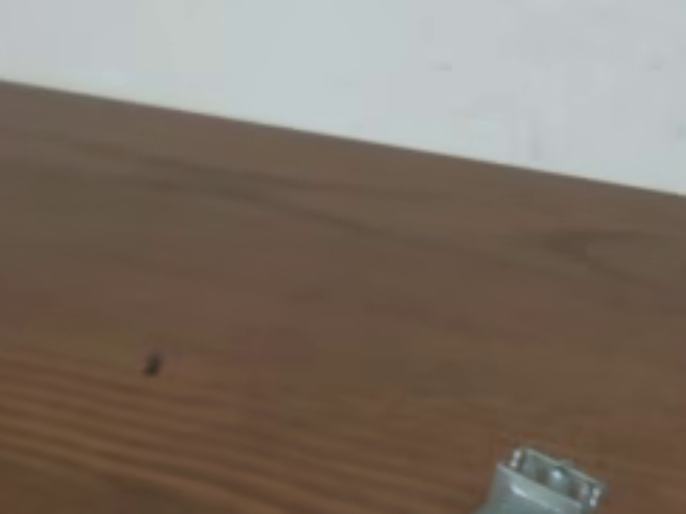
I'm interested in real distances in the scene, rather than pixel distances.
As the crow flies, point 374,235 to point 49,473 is 23 centimetres.
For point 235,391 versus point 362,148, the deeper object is point 362,148.
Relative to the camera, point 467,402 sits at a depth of 39 centimetres.
